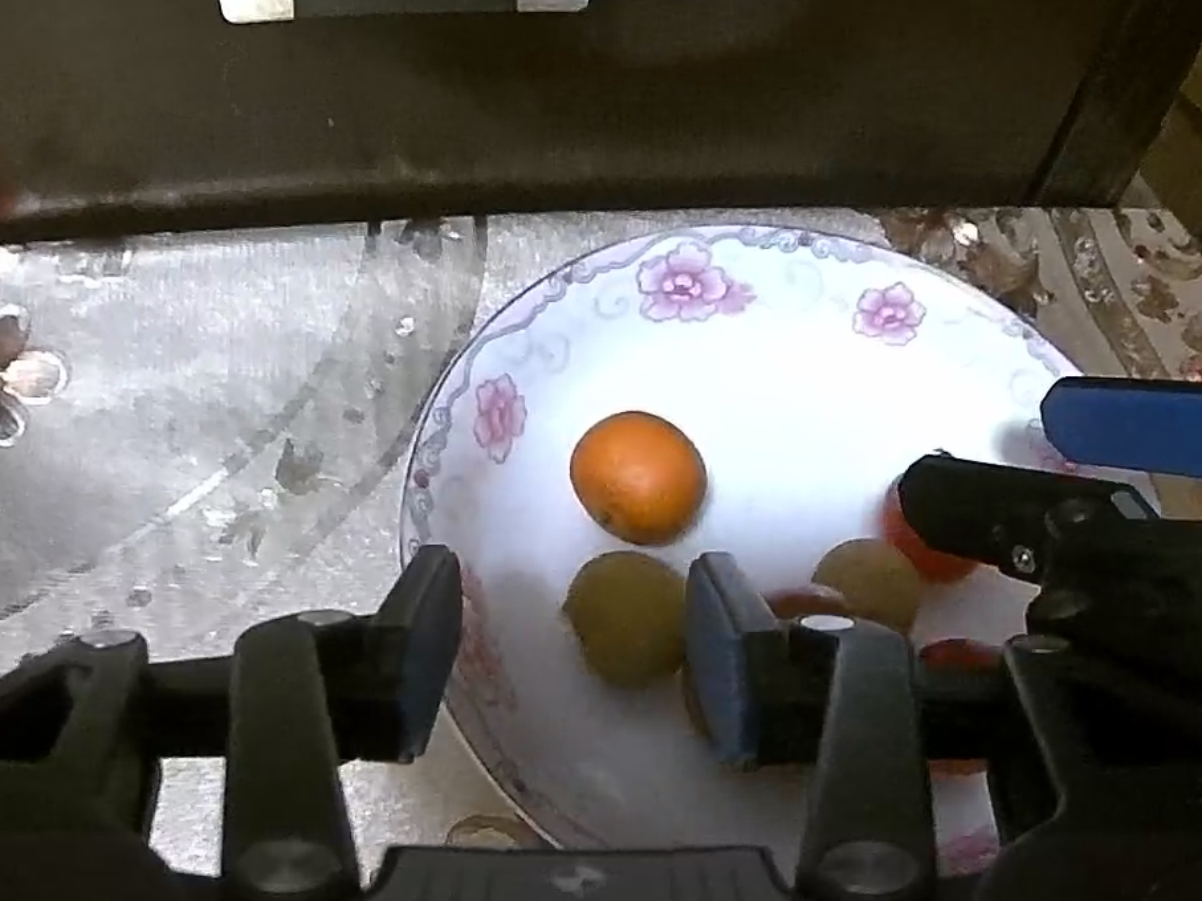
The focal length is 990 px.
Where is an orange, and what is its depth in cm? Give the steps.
Pixel: (636, 473)
Edge pixels: (590, 428), (688, 525)
Size in pixels = sqrt((688 - 590)**2 + (525 - 428)**2) = 138 px
Actual size ~ 3.0 cm
Distance from the camera = focal length * actual size / size in pixels = 990 * 3.0 / 138 = 21.5 cm
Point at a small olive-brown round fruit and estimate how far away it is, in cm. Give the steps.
Pixel: (622, 604)
Edge pixels: (620, 685), (625, 551)
Size in pixels = sqrt((625 - 620)**2 + (685 - 551)**2) = 134 px
Actual size ~ 2.8 cm
Distance from the camera = focal length * actual size / size in pixels = 990 * 2.8 / 134 = 20.7 cm
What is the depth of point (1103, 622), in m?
0.12
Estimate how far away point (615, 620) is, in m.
0.19
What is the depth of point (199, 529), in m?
0.22
